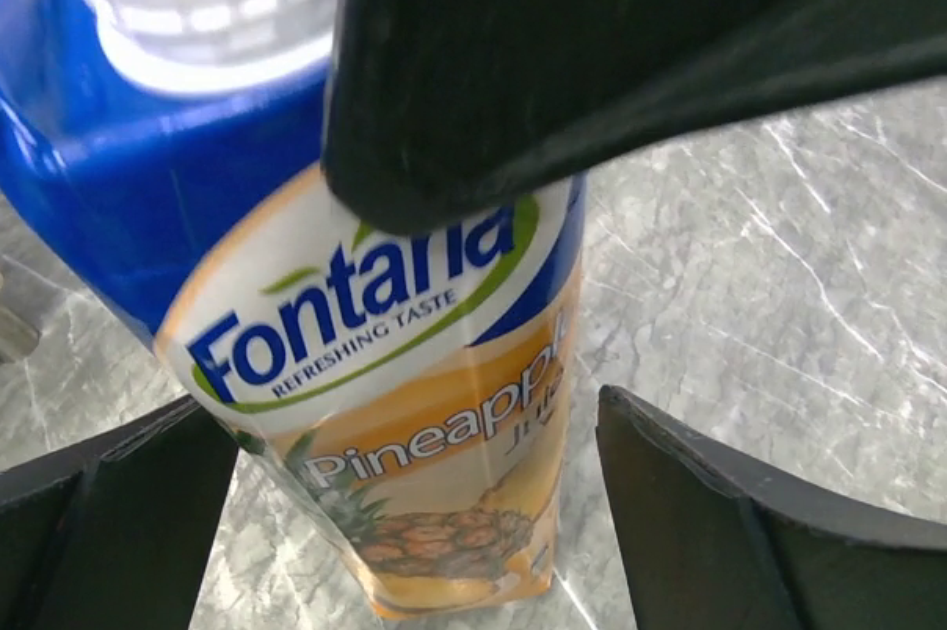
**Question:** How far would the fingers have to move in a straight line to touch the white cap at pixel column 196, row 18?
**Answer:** 11 centimeters.

